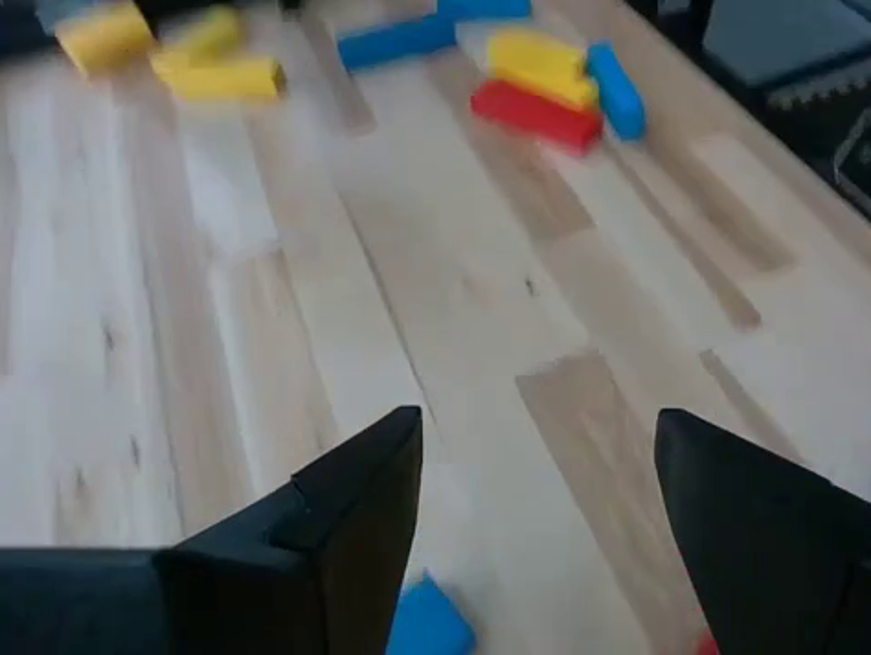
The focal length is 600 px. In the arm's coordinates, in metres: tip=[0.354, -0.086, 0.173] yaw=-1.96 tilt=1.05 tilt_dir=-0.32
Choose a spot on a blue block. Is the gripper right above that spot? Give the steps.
Blue block: at (430, 622)
Where the gripper would land: (563, 641)
Offset right in the picture ≈ -0.047 m
Offset up in the picture ≈ 0.000 m
Picture right, in the arm's axes = (cos(yaw), sin(yaw)) = (cos(-1.96), sin(-1.96)) = (-0.379, -0.925)
Picture up, in the arm's axes = (-sin(yaw), cos(yaw)) = (0.925, -0.379)
Move = offset right * picture right + offset up * picture up = -0.047 * (-0.379, -0.925) + 0.000 * (0.925, -0.379) = (0.018, 0.043) m
New position = tip + move = (0.354, -0.086) + (0.018, 0.043) = (0.372, -0.043) m
Length of the move = sqrt(0.018^2 + 0.043^2) = 0.047 m
Lined up (within 0.02 m)? 0.047 >= 0.02, so no
